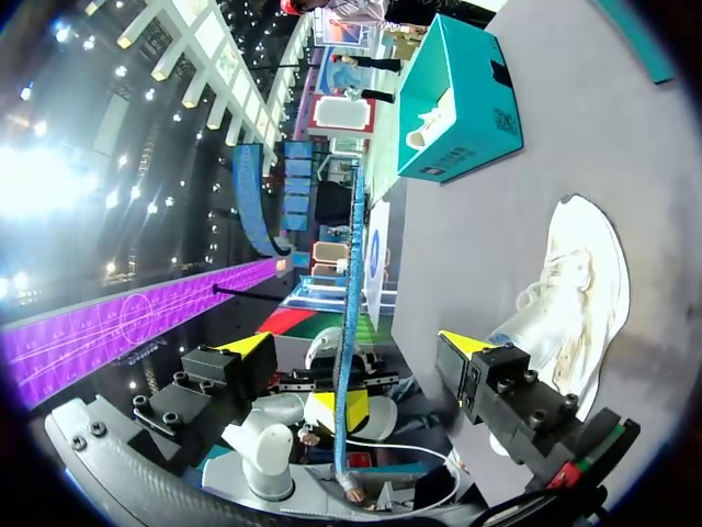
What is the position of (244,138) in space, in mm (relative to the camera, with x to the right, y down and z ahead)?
(-3880, -3946, 6748)

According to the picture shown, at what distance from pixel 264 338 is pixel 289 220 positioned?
304.34 inches

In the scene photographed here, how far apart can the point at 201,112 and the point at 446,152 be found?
6.975 metres

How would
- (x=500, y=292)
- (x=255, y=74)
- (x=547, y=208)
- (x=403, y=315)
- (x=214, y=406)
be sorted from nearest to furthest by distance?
(x=214, y=406)
(x=547, y=208)
(x=500, y=292)
(x=403, y=315)
(x=255, y=74)

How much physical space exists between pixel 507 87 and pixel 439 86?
316 millimetres

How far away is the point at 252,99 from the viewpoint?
6.205 metres

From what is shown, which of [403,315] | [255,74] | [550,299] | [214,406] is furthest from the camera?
[255,74]

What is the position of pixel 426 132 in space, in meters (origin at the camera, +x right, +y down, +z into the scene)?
(0.161, -0.273, 0.463)

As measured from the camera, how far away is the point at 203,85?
12.612 feet

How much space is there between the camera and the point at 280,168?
724.9 centimetres

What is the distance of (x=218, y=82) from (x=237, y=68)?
112.0cm

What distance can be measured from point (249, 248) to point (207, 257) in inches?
66.90

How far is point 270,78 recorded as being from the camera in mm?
6550

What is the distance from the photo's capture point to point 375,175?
6.098 metres

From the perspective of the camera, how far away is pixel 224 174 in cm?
634.1

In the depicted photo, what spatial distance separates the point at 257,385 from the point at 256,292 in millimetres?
8295

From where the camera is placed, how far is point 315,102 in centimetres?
665.6

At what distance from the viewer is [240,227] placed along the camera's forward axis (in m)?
7.469

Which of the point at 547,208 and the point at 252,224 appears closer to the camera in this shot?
the point at 547,208

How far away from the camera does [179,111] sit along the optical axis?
3644mm

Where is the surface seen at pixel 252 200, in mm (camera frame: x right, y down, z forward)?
(-3324, -1680, 6898)

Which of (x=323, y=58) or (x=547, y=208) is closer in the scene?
(x=547, y=208)

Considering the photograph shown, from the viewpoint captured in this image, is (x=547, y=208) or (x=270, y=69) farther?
(x=270, y=69)
